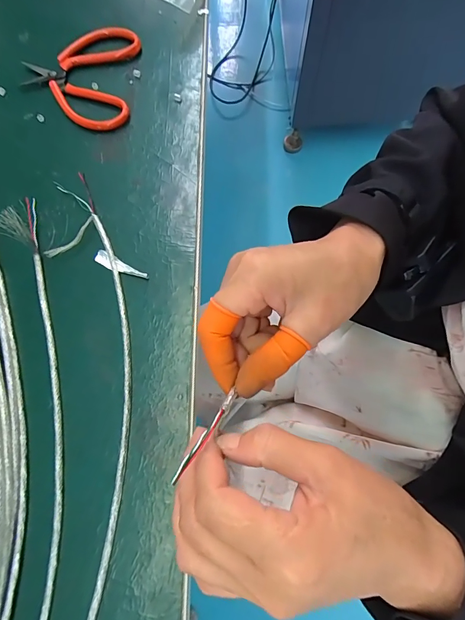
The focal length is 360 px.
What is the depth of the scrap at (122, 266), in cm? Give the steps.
Edges: (97, 251), (147, 279)
True size across the line of sight ≈ 4.4 cm
Size in pixels = sqrt((147 - 97)^2 + (279 - 251)^2) = 57 px
Distance = focal length * true size / size in pixels = 360 * 4.4 / 57 = 27.8 cm
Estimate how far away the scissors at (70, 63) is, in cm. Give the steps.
Edges: (22, 85), (140, 41)
True size across the line of sight ≈ 11.4 cm
Size in pixels = sqrt((140 - 22)^2 + (85 - 41)^2) = 126 px
Distance = focal length * true size / size in pixels = 360 * 11.4 / 126 = 32.6 cm
